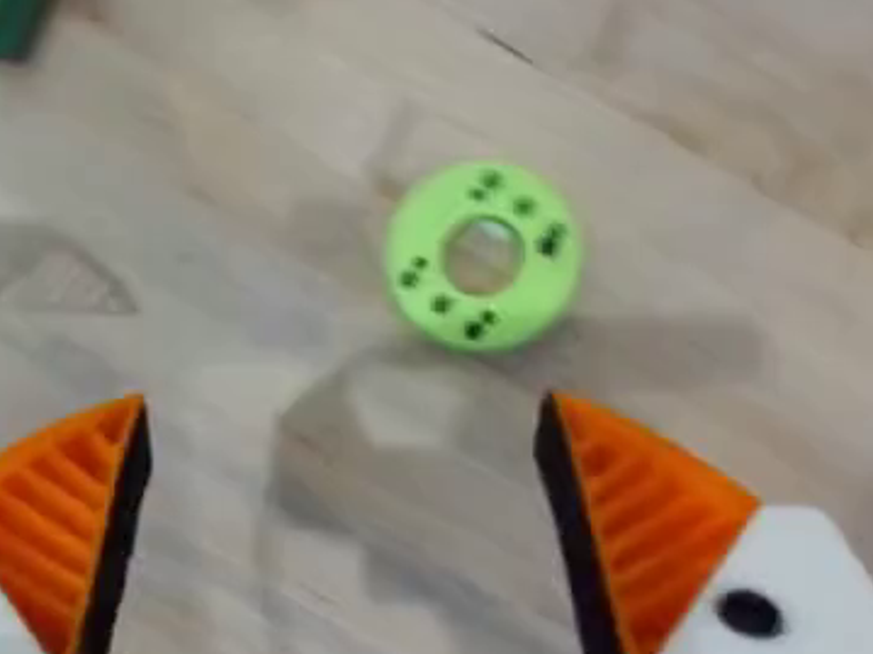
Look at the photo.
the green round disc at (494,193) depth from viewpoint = 41 centimeters
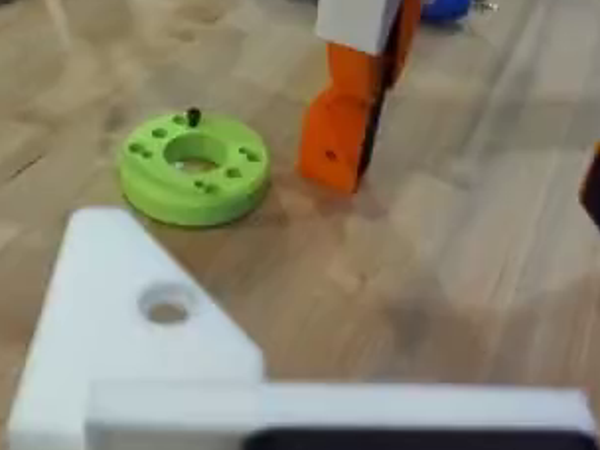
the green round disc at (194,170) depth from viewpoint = 44 centimeters
